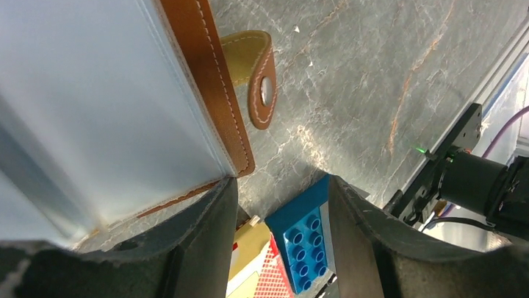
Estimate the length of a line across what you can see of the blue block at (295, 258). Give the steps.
Real span ≈ 6.8 cm
Endpoints: (295, 292), (297, 196)
Span in the image = √((297 − 295)² + (292 − 196)²) = 96 px
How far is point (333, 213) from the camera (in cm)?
12.9
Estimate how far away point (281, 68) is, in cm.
18.0
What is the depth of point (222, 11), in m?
0.147
